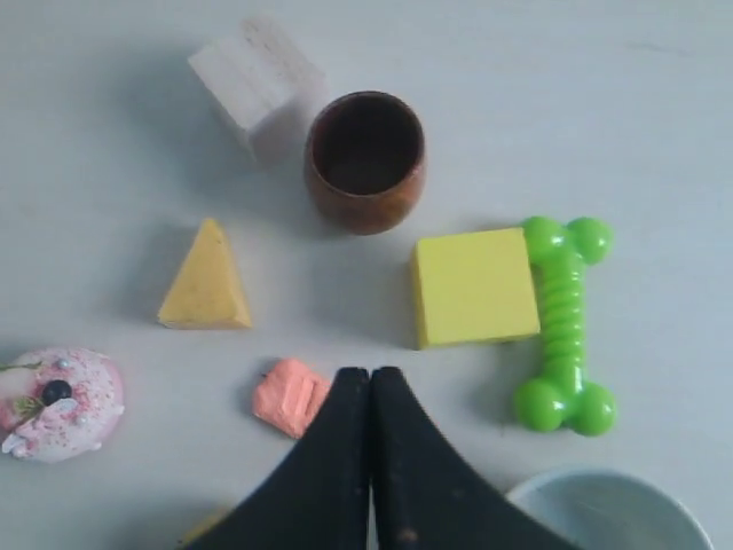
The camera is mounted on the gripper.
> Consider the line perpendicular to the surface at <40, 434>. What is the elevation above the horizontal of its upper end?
~51°
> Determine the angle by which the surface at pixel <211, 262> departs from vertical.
~86°
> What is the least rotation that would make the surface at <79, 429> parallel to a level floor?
~62°
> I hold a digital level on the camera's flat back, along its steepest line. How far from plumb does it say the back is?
~80°
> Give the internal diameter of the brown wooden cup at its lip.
~2 inches
